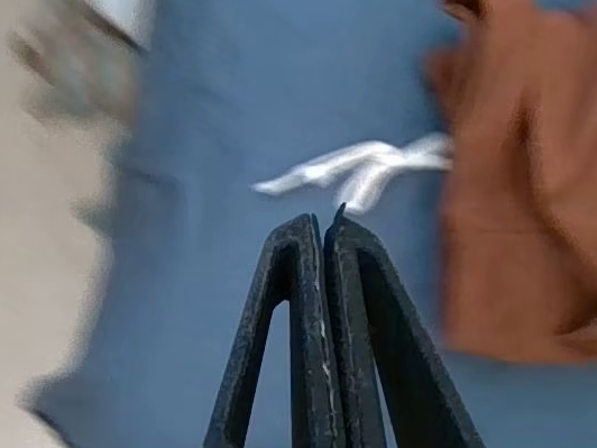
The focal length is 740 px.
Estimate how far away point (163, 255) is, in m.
0.536
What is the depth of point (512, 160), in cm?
50.3
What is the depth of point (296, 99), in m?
0.568
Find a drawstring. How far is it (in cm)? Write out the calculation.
Pixel: (373, 161)
Edges: (345, 148), (368, 209)
Apparent size = sqrt((368 - 345)**2 + (209 - 148)**2) = 65 px
Actual size ~ 4.9 cm
Distance = focal length * actual size / apparent size = 740 * 4.9 / 65 = 55.8 cm
